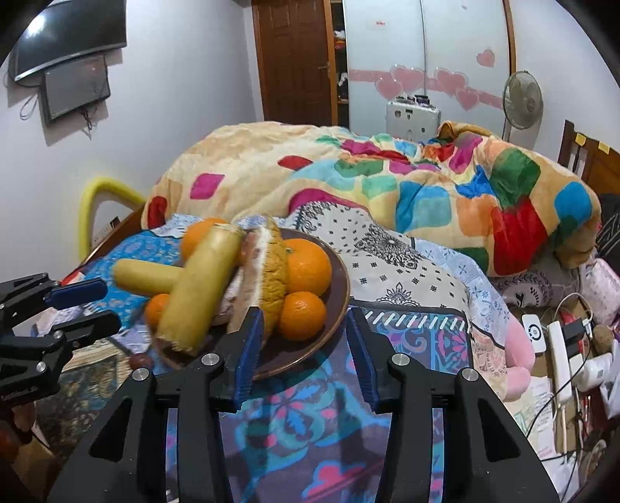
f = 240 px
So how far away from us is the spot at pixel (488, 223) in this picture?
35.7 cm or so.

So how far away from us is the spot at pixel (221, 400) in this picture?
6.3 cm or so.

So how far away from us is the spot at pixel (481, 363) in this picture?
27.0 cm or so.

